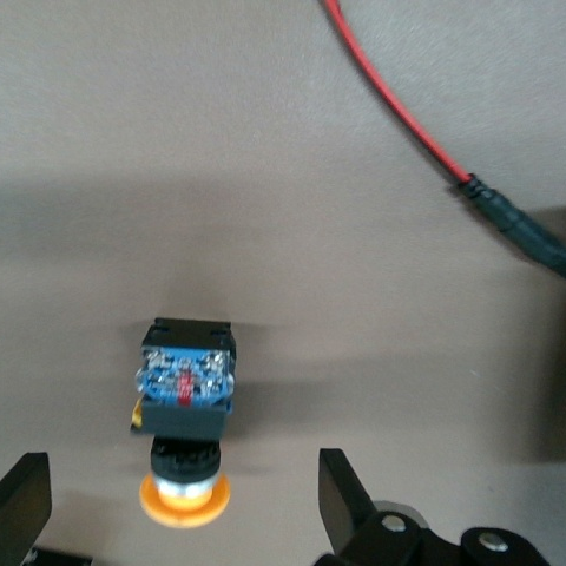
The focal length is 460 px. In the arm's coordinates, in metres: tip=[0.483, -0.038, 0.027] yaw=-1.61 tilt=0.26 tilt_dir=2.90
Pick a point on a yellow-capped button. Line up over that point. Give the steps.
Yellow-capped button: pixel (184, 397)
Spot straight below the gripper: (190, 438)
Gap right in the picture: about -0.002 m
Gap up in the picture: about 0.019 m
Picture right, in the arm's axes = (cos(yaw), sin(yaw)) = (cos(-1.61), sin(-1.61)) = (-0.039, -0.999)
Picture up, in the arm's axes = (-sin(yaw), cos(yaw)) = (0.999, -0.039)
Move = gap right * picture right + gap up * picture up = -0.002 * (-0.039, -0.999) + 0.019 * (0.999, -0.039) = (0.019, 0.001) m
New position = tip + move = (0.483, -0.038) + (0.019, 0.001) = (0.502, -0.037) m
Distance to move = sqrt(0.019^2 + 0.001^2) = 0.019 m
Lined up already (within 0.02 m)? 0.019 < 0.02, so yes
